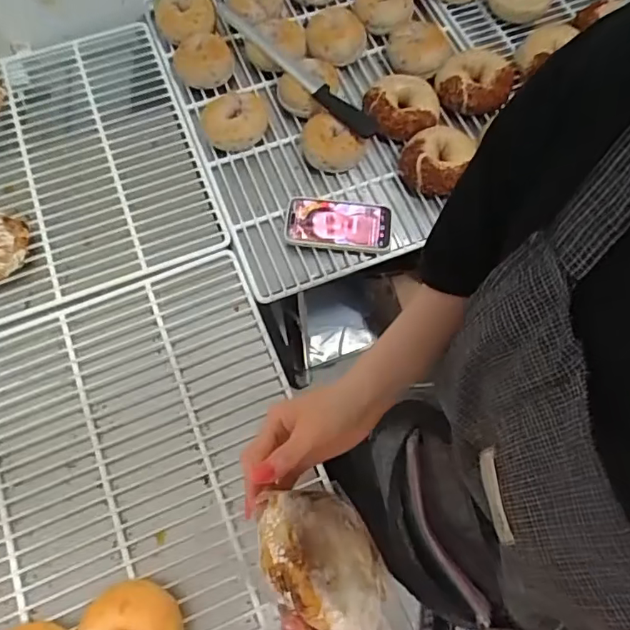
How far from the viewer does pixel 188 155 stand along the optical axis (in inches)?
31.98

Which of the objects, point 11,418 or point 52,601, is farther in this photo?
point 11,418

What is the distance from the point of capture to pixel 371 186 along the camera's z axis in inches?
30.72

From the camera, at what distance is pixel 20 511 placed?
2.084 feet

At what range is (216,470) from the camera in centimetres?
65.1

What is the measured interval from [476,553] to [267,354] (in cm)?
34.4

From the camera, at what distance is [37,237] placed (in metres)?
0.761

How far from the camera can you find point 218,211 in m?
0.777

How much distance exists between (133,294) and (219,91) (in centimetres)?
34.8

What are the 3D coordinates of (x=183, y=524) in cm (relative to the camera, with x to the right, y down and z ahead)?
(-15.2, 24.3, 62.9)

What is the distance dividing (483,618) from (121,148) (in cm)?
75.9

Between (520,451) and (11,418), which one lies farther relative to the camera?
(11,418)

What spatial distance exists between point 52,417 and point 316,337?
706 mm

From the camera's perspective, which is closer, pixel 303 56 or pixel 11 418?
pixel 11 418

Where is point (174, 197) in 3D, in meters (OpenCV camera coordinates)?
(-0.204, -0.171, 0.791)

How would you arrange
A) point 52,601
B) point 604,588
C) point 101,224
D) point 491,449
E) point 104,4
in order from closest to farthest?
point 604,588, point 491,449, point 52,601, point 101,224, point 104,4

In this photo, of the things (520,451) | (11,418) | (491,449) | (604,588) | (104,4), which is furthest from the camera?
(104,4)

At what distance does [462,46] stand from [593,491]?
771 mm

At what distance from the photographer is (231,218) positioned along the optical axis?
0.771 metres

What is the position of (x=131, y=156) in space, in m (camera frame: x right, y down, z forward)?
(-0.277, -0.238, 0.818)

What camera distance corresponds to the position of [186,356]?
2.334ft

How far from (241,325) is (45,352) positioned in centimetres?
25.6

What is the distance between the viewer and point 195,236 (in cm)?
76.8
